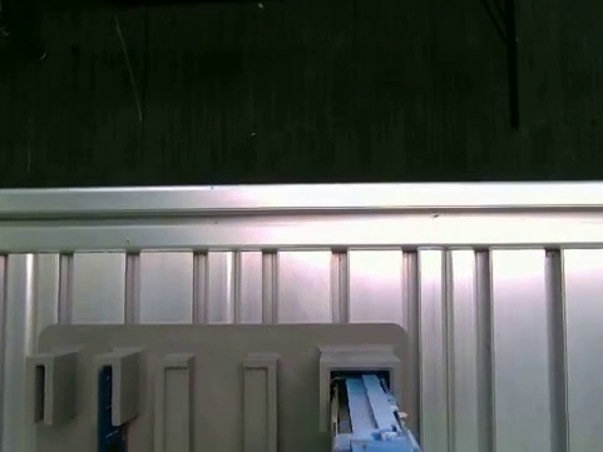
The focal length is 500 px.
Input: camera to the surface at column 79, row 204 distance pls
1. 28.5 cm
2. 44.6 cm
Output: 1
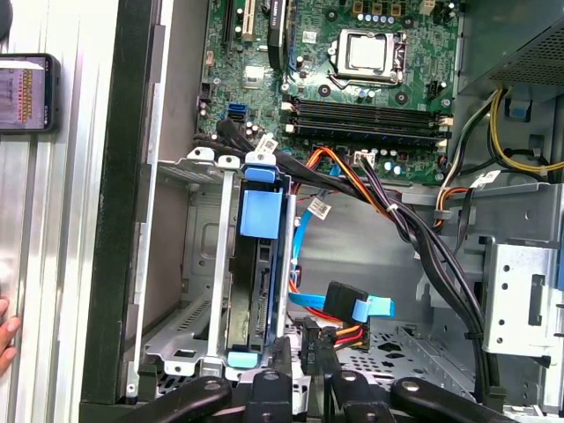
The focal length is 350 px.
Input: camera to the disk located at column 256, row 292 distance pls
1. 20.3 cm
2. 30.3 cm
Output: 1
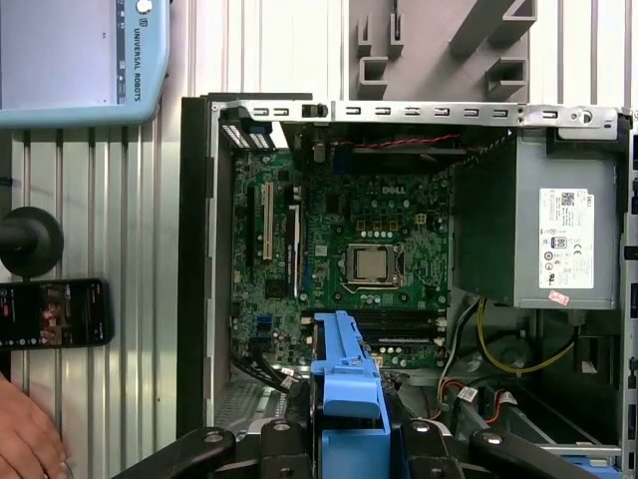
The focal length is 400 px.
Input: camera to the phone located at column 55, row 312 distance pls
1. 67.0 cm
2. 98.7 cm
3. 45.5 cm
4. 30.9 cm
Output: 3
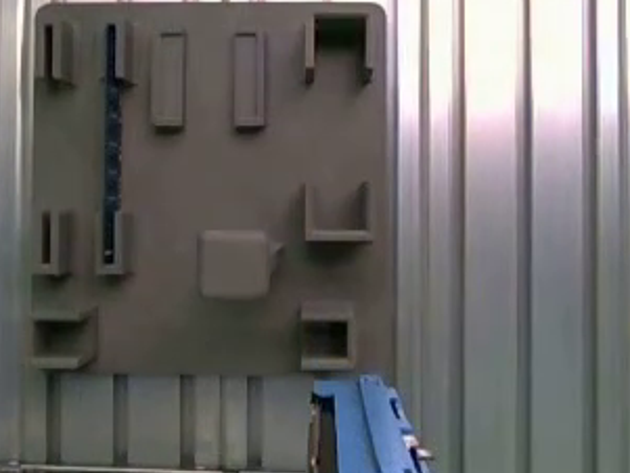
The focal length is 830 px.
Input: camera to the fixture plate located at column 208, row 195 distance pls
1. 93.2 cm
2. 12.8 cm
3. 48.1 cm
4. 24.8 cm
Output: 3
